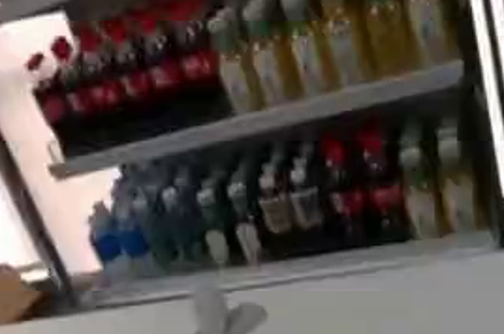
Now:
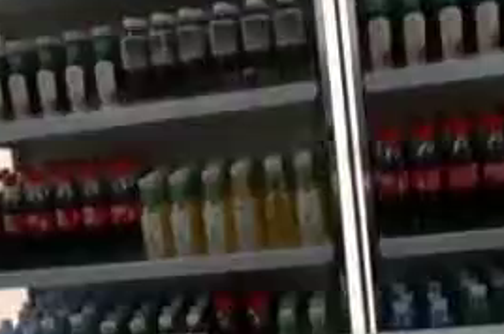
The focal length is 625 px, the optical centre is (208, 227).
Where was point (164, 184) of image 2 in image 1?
[239, 22]
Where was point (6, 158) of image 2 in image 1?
[60, 23]
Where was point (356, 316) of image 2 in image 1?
[499, 144]
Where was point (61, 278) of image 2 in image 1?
[145, 151]
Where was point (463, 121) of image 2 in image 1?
out of view
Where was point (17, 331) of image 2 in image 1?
[112, 213]
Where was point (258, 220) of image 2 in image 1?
[361, 44]
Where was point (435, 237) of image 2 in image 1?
out of view
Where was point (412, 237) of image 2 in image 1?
out of view
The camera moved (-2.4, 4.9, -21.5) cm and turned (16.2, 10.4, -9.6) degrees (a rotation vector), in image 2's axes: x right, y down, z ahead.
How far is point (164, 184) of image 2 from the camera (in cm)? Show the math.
Same point in image 1: (239, 22)
Lens distortion: small
With the camera's turn undone = (239, 22) rotated by (-16.2, -10.4, 9.6) degrees = (144, 203)
Disparity in x = 144 - 164 = -20 px
Pixels from centre = 144 - 208 = -64 px
Depth = (focal length * move right - pixels from centre * move ahead) / disparity = (625 * (-2.4) - (-64) * (-21.5)) / (-20) = (-1500 - 1376) / (-20) = -2876 / (-20) = 143.8 cm
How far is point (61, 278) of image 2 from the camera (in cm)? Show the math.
Same point in image 1: (145, 151)
Lens distortion: small
With the camera's turn undone = (145, 151) rotated by (-16.2, -10.4, 9.6) degrees = (25, 309)
Disparity in x = 25 - 61 = -36 px
Pixels from centre = 25 - 208 = -183 px
Depth = (focal length * move right - pixels from centre * move ahead) / disparity = (625 * (-2.4) - (-183) * (-21.5)) / (-36) = (-1500 - 3934.5) / (-36) = -5434.5 / (-36) = 151.0 cm
